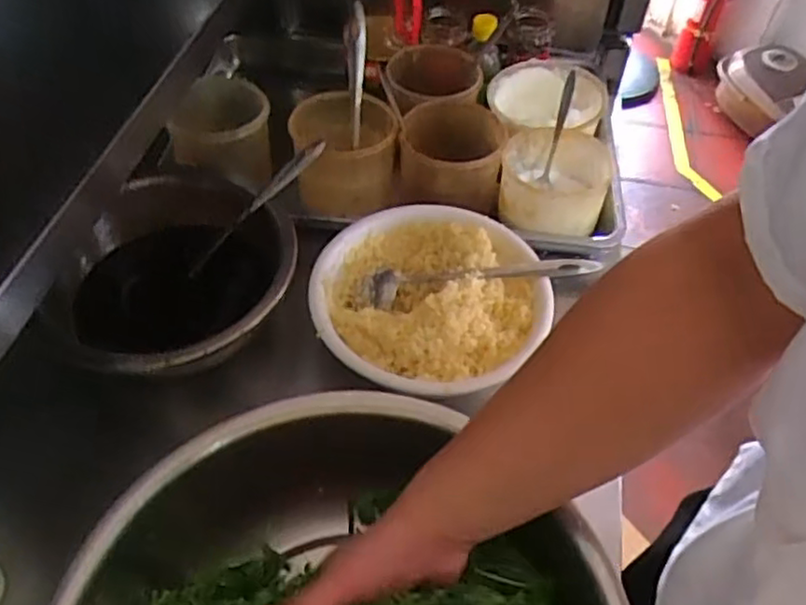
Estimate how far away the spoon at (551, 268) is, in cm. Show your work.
Opposite edges: (369, 303), (601, 263)
Physical size parallel to the image plane ≈ 25.2 cm
Apparent size = √((601 − 369)² + (303 − 263)²) = 235 px
Focal length ≈ 670 px
Depth = focal length × physical size ÷ apparent size = 670 × 25.2 ÷ 235 = 71.8 cm
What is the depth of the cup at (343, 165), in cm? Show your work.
Opposite edges: (342, 90), (342, 218)
Physical size parallel to the image plane ≈ 15.8 cm
Apparent size = 218 − 90 = 128 px
Depth = focal length × physical size ÷ apparent size = 670 × 15.8 ÷ 128 = 82.7 cm
